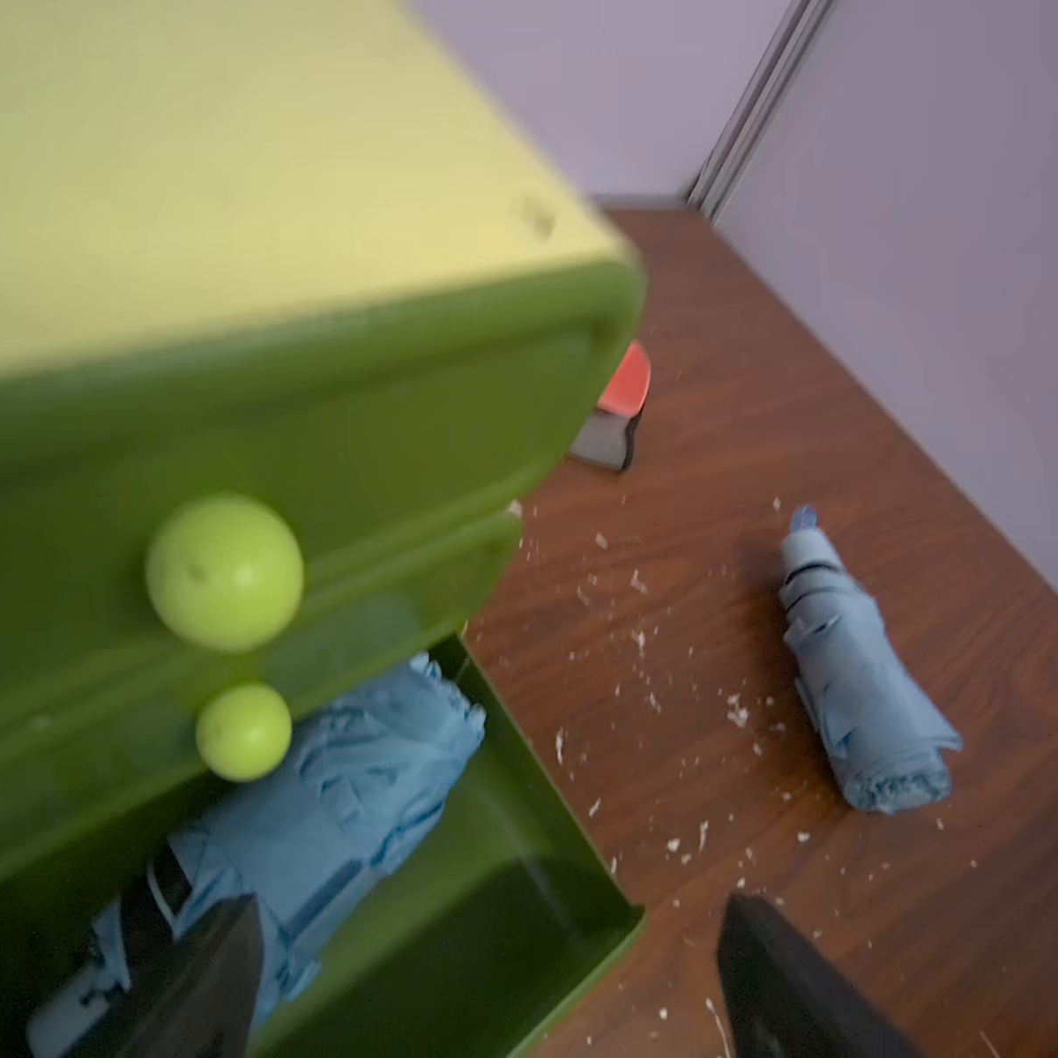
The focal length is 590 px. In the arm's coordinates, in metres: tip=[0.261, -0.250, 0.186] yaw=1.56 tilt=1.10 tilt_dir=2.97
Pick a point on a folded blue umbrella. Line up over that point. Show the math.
Folded blue umbrella: pixel (346, 807)
Going straight down, the gripper lands at: (352, 972)
Offset right in the picture ≈ -0.014 m
Offset up in the picture ≈ 0.039 m
Picture right, in the arm's axes = (cos(yaw), sin(yaw)) = (cos(1.56), sin(1.56)) = (0.011, 1.000)
Picture up, in the arm's axes = (-sin(yaw), cos(yaw)) = (-1.000, 0.011)
Move = offset right · picture right + offset up · picture up = -0.014 · (0.011, 1.000) + 0.039 · (-1.000, 0.011) = (-0.039, -0.014) m
Goal = tip + move = (0.261, -0.250) + (-0.039, -0.014) = (0.222, -0.264) m
Length of the move = √((-0.039)² + (-0.014)²) = 0.041 m
Already lined up (within 0.02 m)? 0.041 ≥ 0.02, so no
